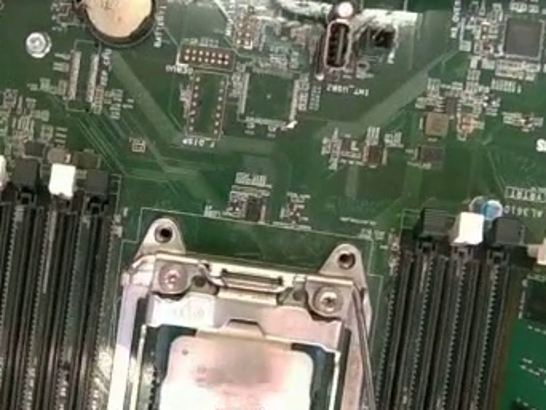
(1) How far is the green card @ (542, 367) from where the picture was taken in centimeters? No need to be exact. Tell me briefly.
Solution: Close to 18 cm.
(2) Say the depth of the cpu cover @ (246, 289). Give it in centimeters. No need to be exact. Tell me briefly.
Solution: About 19 cm.
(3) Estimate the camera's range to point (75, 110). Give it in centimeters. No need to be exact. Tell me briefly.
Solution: That's 19 cm.
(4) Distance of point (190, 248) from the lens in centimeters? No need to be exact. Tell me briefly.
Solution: It's 19 cm away.
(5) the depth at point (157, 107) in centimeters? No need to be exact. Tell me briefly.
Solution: Close to 19 cm.
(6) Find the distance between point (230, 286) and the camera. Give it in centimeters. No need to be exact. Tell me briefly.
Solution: Its depth is about 19 cm.
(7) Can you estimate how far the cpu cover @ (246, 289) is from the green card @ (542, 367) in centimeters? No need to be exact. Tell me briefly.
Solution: Roughly 8 cm in a straight line.
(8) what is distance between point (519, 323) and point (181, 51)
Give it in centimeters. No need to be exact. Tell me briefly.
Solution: Estimated: 13 cm.
